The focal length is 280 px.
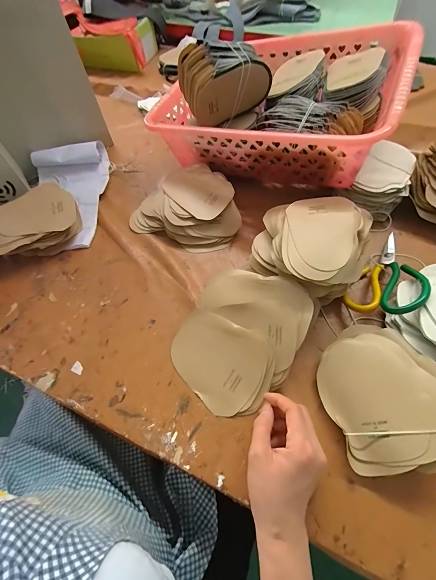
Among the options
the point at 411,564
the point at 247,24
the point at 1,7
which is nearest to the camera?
the point at 411,564

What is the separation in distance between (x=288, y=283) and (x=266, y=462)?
0.216m

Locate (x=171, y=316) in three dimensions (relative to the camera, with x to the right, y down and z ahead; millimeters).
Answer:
(-72, 42, 433)

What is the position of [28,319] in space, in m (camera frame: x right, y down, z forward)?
(-0.305, 0.048, 0.448)

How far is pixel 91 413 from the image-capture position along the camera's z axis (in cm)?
37.2

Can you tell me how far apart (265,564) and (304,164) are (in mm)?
504

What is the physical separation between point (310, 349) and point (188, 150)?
0.425 m

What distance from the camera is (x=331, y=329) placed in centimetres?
41.8

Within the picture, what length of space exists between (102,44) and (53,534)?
1.097 meters

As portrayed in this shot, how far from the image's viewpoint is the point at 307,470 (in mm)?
272

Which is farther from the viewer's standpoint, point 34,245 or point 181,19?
point 181,19

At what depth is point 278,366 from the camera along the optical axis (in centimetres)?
36.2

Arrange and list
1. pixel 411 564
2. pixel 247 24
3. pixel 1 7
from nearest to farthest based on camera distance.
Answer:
pixel 411 564
pixel 1 7
pixel 247 24

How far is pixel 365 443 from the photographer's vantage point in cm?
32.2

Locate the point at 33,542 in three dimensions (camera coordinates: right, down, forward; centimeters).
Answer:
(-13.0, 17.9, 19.7)

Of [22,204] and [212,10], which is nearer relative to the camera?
[22,204]

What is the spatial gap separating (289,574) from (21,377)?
40.3cm

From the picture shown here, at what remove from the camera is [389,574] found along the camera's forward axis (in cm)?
28.3

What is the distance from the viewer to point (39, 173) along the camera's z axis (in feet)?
1.923

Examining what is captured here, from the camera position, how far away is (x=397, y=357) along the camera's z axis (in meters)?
0.339

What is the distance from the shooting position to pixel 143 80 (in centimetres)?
84.6

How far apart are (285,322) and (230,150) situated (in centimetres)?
31.5

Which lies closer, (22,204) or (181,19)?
(22,204)
